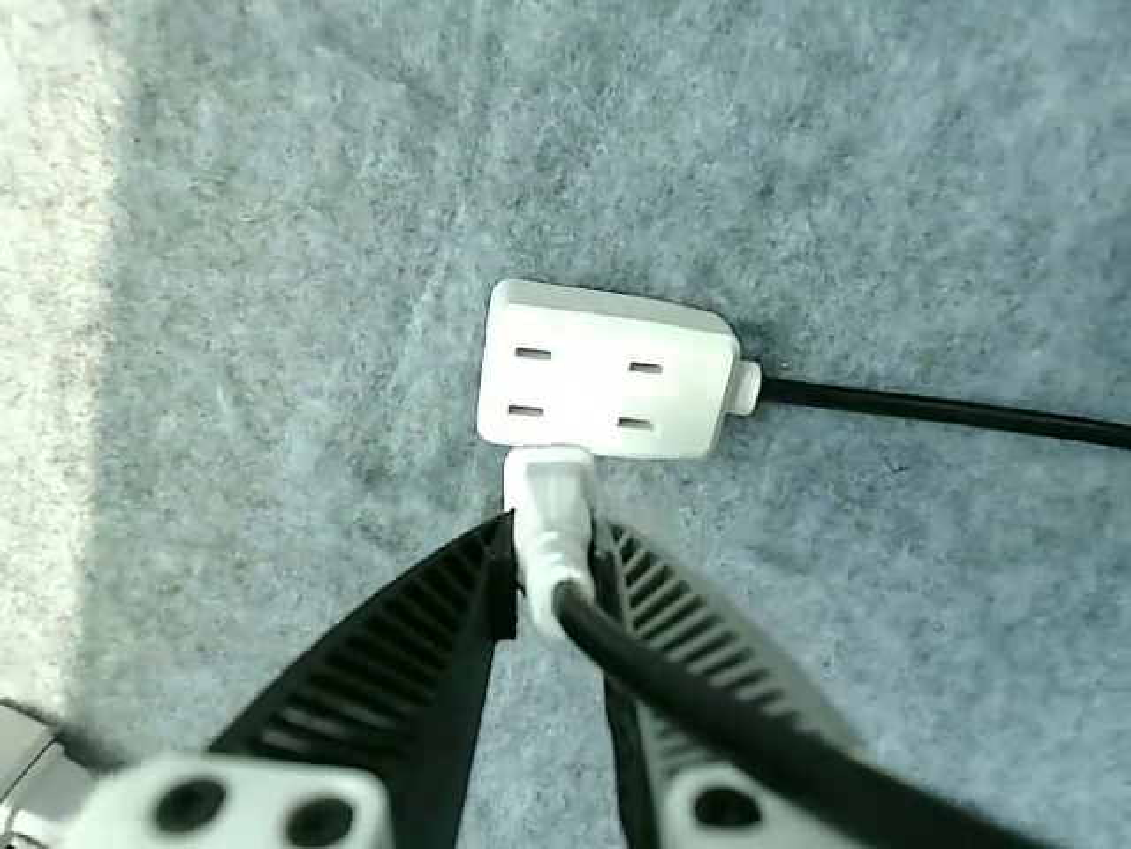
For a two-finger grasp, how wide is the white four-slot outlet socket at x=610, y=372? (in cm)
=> 3.2
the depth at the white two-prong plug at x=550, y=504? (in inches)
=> 5.2
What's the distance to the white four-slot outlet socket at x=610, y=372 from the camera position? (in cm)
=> 15.3
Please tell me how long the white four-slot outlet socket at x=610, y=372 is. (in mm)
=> 58
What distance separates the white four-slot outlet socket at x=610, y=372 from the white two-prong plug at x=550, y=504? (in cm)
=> 3.4
